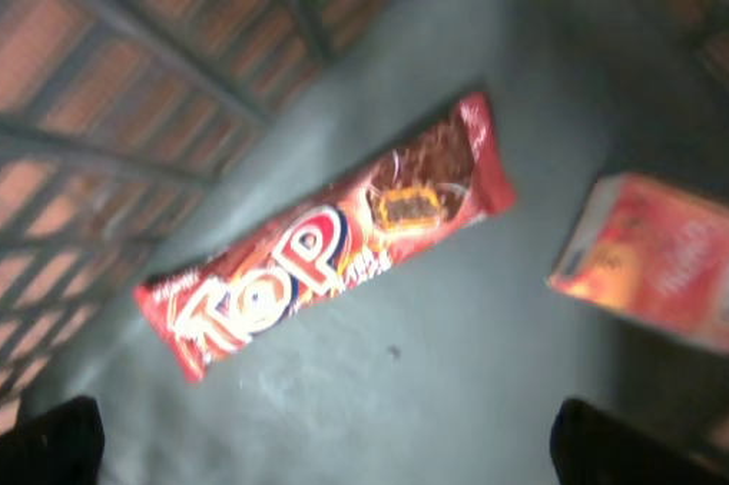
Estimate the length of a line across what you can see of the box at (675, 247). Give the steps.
True size ≈ 5.3 cm
Endpoints: (645, 324), (696, 196)
Apparent size = √((696 - 645)² + (324 - 196)²) = 138 px
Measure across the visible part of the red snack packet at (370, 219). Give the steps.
True size ≈ 17.7 cm
Endpoints: (163, 339), (496, 147)
Apparent size = √((496 - 163)² + (339 - 147)²) = 384 px
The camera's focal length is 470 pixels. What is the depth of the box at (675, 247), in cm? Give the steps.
Distance = focal length · true size / apparent size = 470 · 5.3 / 138 = 18.1 cm
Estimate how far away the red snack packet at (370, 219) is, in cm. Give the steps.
Distance = focal length · true size / apparent size = 470 · 17.7 / 384 = 21.7 cm
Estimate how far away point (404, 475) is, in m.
0.229
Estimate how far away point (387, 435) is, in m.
0.228
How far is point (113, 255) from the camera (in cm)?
21.1
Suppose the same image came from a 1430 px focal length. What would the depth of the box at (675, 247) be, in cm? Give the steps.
Distance = focal length · true size / apparent size = 1430 · 5.3 / 138 = 54.9 cm
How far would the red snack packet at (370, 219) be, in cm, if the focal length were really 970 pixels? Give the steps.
Distance = focal length · true size / apparent size = 970 · 17.7 / 384 = 44.7 cm
